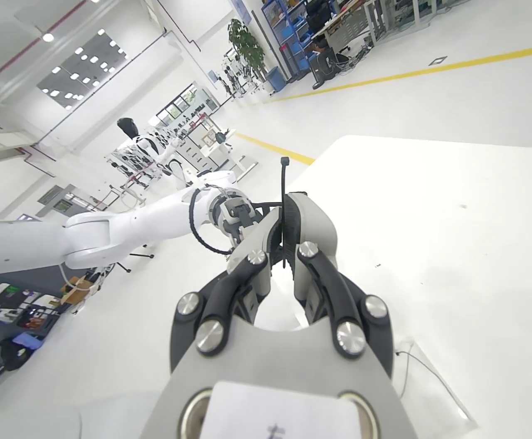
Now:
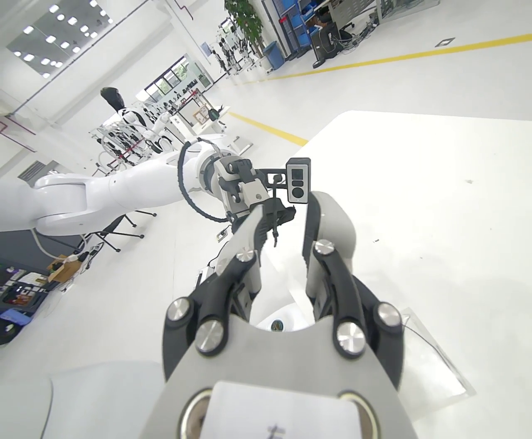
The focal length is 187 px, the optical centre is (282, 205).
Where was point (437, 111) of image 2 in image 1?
[436, 126]
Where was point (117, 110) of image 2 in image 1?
[131, 138]
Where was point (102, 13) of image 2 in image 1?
[120, 51]
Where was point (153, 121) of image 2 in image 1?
[164, 145]
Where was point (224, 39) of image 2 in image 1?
[229, 67]
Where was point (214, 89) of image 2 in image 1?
[220, 111]
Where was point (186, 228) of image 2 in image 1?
[194, 247]
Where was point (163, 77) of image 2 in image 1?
[173, 103]
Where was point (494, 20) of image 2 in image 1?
[485, 37]
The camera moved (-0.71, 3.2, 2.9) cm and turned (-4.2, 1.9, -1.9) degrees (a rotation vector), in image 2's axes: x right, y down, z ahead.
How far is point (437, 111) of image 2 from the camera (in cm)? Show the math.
Same point in image 1: (436, 126)
Lens distortion: small
Without the rotation = (436, 126) rotated by (4.2, -1.9, 1.9) degrees = (433, 117)
Shift in y = 117 - 111 = 6 px, too small to triangulate
Depth by eye ≈ 141.2 cm
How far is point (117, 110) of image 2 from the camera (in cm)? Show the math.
Same point in image 1: (131, 138)
Lens distortion: small
Without the rotation = (131, 138) rotated by (4.2, -1.9, 1.9) degrees = (118, 114)
Shift in y = 114 - 110 = 4 px, too small to triangulate
Depth by eye ≈ 230.1 cm
